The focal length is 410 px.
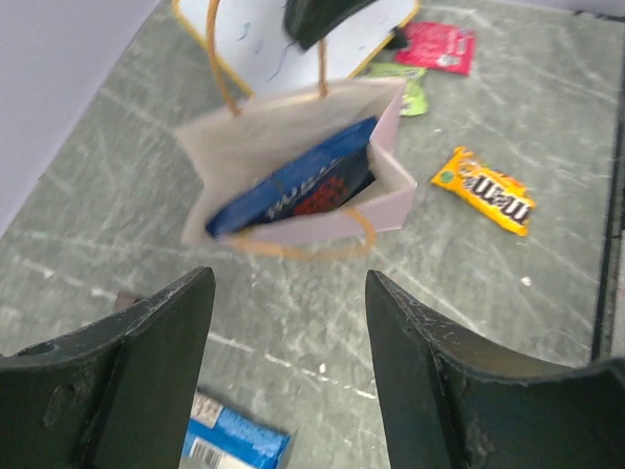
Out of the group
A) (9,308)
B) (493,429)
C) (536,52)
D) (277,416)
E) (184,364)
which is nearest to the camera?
(493,429)

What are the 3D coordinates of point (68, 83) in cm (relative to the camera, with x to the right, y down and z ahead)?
(-34.6, -21.4, 56.8)

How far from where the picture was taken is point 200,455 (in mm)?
396

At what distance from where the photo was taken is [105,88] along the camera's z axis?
0.609 metres

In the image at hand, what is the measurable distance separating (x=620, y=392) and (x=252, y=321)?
17.38 inches

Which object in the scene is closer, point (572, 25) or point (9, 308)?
point (9, 308)

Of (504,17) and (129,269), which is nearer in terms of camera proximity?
(129,269)

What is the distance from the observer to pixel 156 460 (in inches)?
3.79

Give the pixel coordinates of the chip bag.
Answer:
(297,180)

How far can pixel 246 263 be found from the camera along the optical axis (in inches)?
19.15

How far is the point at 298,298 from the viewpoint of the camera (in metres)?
0.467

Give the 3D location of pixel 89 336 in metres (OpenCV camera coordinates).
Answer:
(-0.045, 0.021, 0.082)

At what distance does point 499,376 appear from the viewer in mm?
62

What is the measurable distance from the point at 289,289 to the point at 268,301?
1.09 inches

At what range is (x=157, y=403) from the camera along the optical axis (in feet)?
0.313

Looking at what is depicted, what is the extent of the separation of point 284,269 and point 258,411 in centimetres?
15.6

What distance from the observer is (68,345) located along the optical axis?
2.97 inches

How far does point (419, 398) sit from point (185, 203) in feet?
1.567
